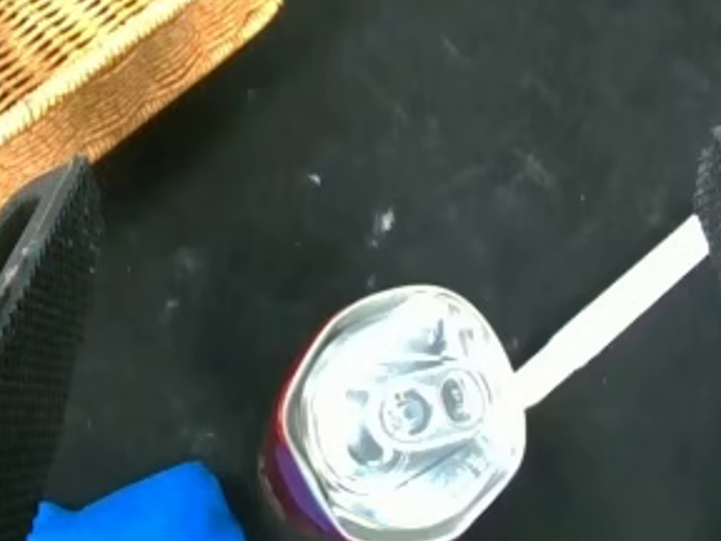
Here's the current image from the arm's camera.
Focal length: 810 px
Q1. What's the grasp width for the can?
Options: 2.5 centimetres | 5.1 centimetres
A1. 5.1 centimetres

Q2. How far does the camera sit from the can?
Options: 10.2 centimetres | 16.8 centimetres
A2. 16.8 centimetres

